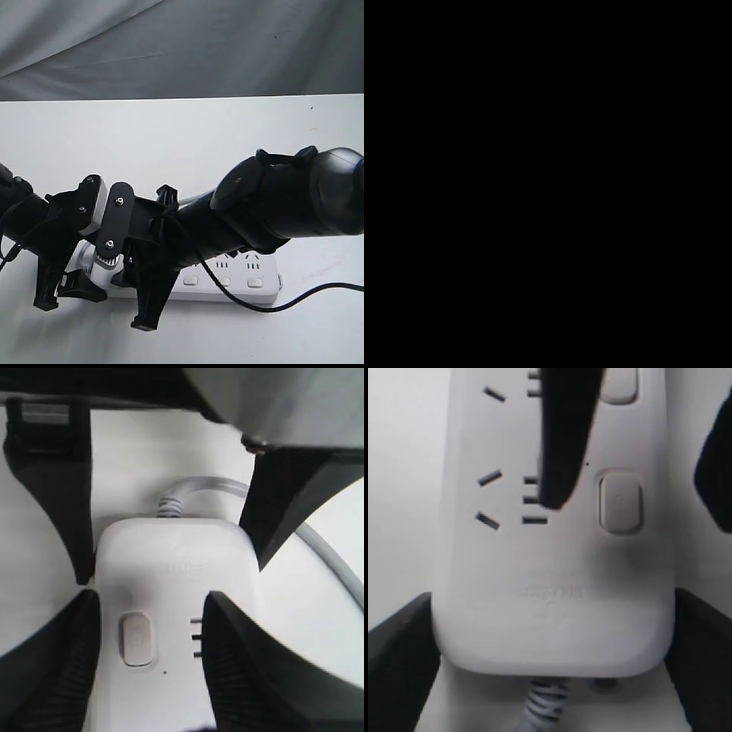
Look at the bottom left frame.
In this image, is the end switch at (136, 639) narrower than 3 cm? Yes
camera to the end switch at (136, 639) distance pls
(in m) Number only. 0.14
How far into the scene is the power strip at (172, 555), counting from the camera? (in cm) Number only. 16
